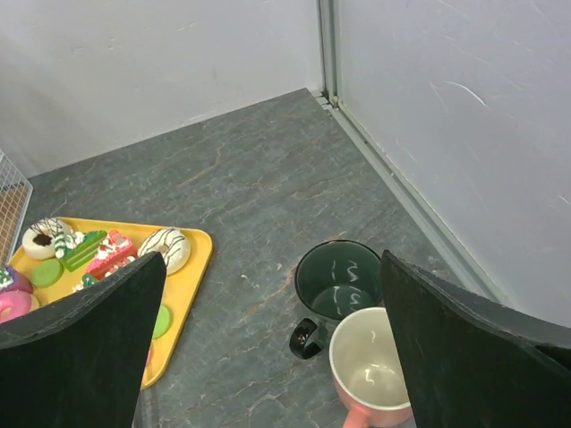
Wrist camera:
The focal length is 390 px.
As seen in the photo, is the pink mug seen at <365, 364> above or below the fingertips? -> The pink mug seen at <365, 364> appears below the fingertips in the photo.
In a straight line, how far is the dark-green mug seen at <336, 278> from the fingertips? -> Estimated at 30.6 centimetres.
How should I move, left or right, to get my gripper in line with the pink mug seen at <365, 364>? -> For the pink mug seen at <365, 364>, it's right.
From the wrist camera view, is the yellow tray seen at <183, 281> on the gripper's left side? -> Yep
